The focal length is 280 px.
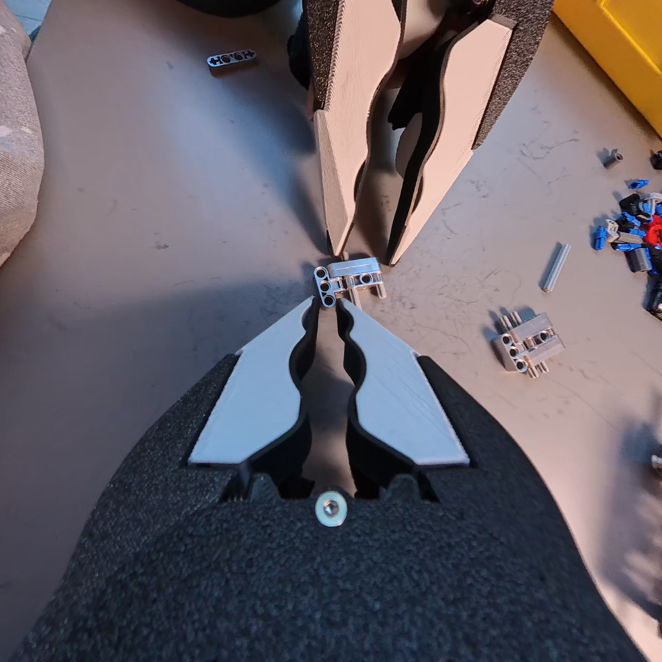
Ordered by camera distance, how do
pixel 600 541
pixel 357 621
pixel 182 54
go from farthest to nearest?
pixel 182 54 → pixel 600 541 → pixel 357 621

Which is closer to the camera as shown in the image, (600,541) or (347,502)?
(347,502)

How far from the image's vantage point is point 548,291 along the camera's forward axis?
0.179 metres

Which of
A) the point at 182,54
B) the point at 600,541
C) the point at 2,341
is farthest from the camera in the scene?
the point at 182,54

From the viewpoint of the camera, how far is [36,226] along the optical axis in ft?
0.458

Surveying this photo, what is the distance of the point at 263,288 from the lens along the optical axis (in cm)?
15.2

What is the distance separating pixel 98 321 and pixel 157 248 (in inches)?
1.81

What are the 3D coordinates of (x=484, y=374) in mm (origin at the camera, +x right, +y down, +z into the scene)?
(90, 25, 162)

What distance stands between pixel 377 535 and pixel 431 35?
191mm

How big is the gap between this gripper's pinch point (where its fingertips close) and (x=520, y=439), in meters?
0.131

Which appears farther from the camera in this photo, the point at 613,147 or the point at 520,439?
the point at 613,147

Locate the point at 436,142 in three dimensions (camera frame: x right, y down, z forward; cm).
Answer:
(4.8, -8.6, 12.7)

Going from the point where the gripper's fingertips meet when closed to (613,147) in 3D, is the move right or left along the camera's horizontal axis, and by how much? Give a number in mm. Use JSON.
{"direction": "right", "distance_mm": 222}

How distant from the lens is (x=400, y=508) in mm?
52

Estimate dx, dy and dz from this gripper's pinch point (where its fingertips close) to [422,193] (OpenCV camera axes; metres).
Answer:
(0.045, -0.053, -0.015)

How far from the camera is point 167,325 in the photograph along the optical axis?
140 mm

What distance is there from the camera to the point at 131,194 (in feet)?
0.495

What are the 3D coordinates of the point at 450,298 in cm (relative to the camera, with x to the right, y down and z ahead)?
(7.3, -2.0, 16.9)

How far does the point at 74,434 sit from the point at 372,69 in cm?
19.9

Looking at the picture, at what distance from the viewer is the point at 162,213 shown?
152 millimetres

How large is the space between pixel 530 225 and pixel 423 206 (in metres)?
0.102

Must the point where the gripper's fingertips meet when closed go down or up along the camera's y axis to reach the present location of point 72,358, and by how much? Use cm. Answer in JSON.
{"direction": "down", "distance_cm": 2.7}

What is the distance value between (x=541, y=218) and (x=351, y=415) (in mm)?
209

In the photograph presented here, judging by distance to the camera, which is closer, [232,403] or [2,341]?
[232,403]

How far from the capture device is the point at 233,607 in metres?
0.041

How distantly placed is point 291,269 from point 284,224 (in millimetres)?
28

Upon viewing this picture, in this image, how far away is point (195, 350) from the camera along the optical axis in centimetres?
14.0
